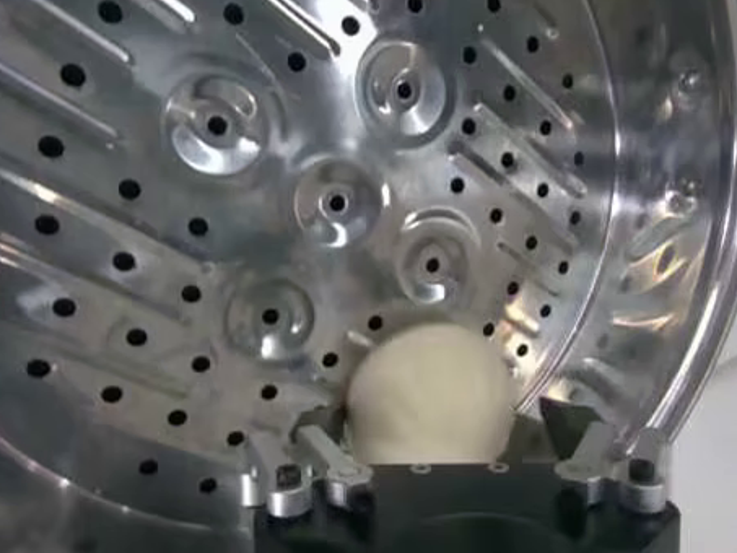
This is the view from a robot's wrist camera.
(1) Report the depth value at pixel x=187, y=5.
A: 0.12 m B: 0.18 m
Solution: B: 0.18 m
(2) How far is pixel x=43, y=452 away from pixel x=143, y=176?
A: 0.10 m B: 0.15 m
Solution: A: 0.10 m
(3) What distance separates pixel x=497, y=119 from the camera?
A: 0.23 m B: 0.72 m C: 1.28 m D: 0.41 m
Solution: A: 0.23 m
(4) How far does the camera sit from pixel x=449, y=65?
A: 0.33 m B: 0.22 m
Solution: B: 0.22 m
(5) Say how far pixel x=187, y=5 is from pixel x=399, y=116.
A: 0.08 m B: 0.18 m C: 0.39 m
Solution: A: 0.08 m
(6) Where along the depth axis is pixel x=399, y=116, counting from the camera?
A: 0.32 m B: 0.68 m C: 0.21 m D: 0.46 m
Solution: C: 0.21 m
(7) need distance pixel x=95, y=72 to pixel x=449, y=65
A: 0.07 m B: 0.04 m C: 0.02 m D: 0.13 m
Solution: D: 0.13 m
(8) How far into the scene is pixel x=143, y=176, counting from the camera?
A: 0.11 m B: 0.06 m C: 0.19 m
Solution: C: 0.19 m
